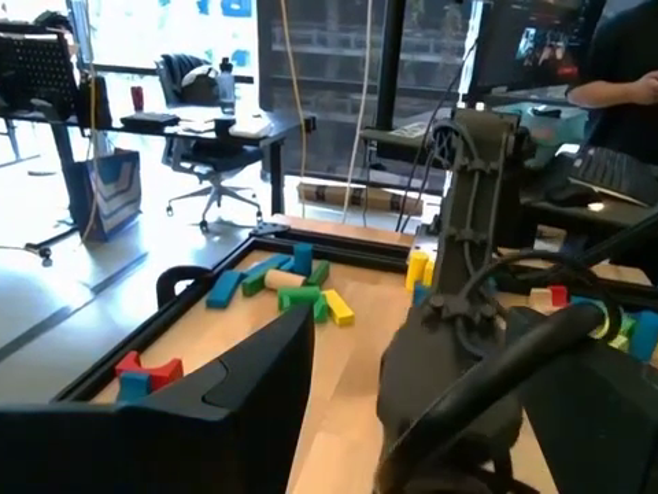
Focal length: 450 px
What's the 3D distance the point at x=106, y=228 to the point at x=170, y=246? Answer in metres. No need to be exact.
Somewhere around 0.4 m.

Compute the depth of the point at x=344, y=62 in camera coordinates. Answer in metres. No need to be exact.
Maybe 3.2 m.

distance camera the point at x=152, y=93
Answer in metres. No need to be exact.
It's roughly 3.2 m from the lens.

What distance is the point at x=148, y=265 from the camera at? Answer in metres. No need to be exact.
That's 2.6 m.

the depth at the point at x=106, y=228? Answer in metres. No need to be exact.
Estimated at 2.8 m.

